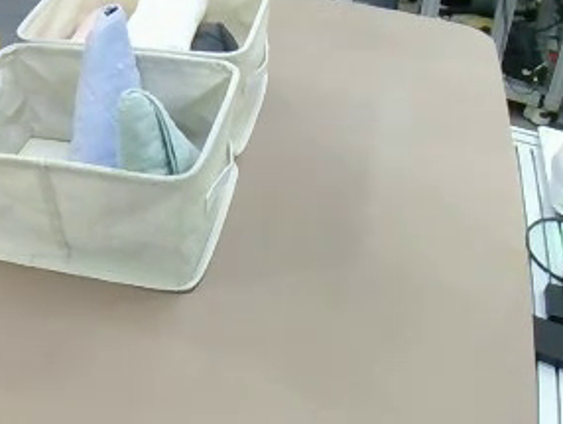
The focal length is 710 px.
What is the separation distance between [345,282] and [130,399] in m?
0.25

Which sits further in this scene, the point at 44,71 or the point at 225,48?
the point at 225,48

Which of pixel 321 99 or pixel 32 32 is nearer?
pixel 32 32

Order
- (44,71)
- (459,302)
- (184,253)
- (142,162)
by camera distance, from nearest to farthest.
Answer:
(142,162), (184,253), (459,302), (44,71)

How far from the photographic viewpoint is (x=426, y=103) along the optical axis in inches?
39.70

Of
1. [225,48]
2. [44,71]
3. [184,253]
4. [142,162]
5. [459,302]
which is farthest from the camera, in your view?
[225,48]

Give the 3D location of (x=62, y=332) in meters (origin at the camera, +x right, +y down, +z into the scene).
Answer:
(-0.205, 0.111, 0.641)

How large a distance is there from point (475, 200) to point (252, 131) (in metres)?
0.29

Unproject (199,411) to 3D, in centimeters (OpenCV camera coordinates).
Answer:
(-6.9, 17.1, 59.6)

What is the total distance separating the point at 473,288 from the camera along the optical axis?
2.438 feet

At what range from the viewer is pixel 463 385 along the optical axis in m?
0.65

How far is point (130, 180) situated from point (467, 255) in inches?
15.18

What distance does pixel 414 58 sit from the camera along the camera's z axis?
1.11 metres

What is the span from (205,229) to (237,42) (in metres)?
0.39

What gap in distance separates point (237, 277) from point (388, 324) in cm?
15.9

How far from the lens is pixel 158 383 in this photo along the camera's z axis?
612 millimetres

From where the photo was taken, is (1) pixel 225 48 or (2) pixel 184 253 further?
(1) pixel 225 48

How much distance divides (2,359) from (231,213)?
0.30 m

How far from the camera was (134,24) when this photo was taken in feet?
2.78

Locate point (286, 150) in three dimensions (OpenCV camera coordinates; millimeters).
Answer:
(7, -76, 887)

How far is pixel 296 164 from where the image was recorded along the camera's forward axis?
86.7 cm

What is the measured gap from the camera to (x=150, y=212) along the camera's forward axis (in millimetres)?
633

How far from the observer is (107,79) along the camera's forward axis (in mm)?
690
